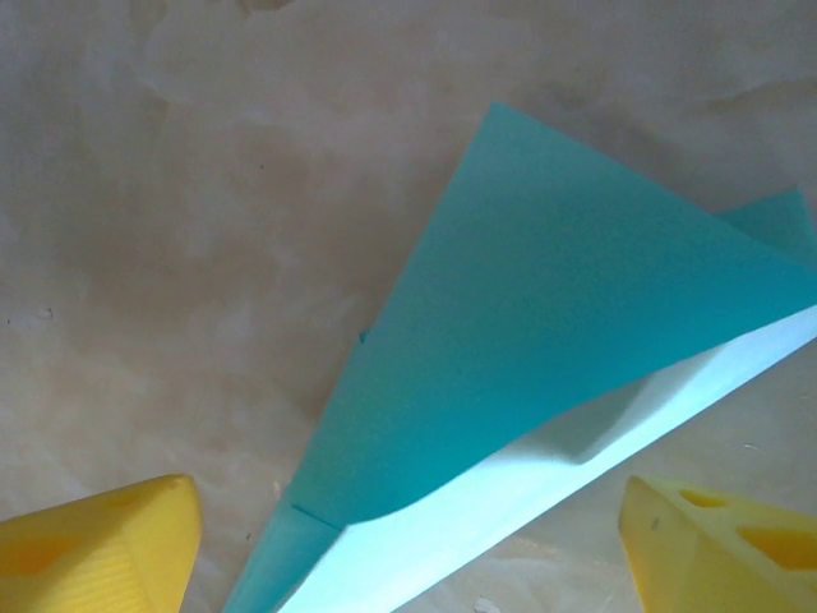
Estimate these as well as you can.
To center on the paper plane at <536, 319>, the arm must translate right.
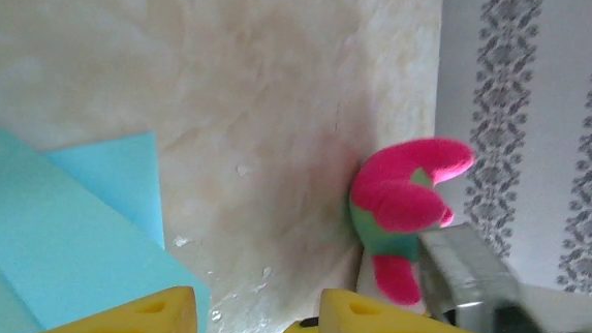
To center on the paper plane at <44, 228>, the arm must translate left.
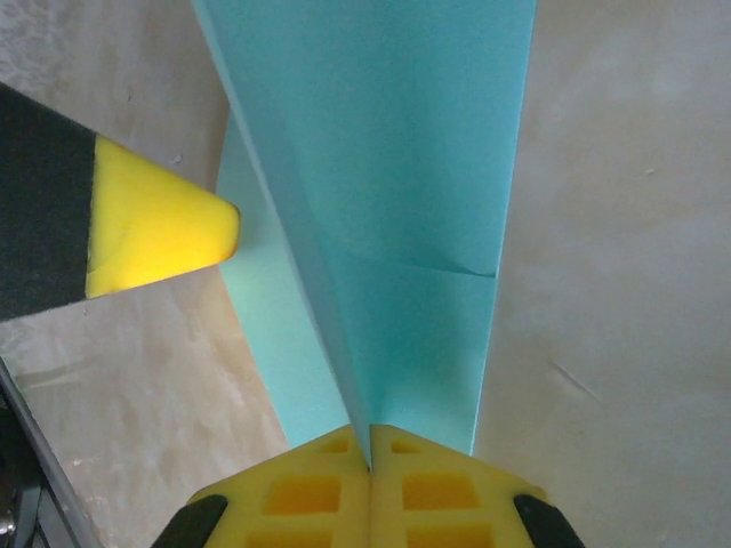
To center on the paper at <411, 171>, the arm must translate right.
